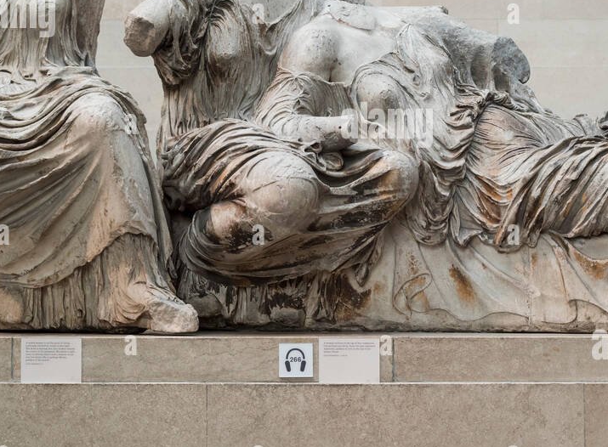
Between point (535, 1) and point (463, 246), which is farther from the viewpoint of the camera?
point (535, 1)

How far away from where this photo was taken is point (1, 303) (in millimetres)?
6173

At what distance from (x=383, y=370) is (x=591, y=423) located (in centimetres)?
81

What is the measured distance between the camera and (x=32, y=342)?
5.88 metres

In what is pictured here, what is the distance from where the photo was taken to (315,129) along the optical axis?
6.15m

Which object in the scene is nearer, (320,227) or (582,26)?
(320,227)

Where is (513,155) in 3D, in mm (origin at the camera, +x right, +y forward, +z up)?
(884, 6440, 285)

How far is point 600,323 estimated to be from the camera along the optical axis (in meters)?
6.18

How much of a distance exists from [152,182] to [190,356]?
730mm

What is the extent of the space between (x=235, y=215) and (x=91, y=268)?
601mm

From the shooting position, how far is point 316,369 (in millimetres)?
5848

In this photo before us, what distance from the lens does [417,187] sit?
6284 mm

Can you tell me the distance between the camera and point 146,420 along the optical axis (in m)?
5.78

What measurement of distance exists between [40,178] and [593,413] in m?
2.28

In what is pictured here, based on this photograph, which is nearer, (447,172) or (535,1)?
(447,172)

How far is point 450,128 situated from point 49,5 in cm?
174

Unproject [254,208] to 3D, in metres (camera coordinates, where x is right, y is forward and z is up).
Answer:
(-0.19, 5.94, 0.06)

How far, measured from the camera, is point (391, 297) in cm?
631

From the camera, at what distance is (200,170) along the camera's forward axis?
6208 millimetres

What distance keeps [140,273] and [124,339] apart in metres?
0.29

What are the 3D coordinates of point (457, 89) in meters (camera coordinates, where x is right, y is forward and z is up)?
(0.68, 6.76, 0.59)
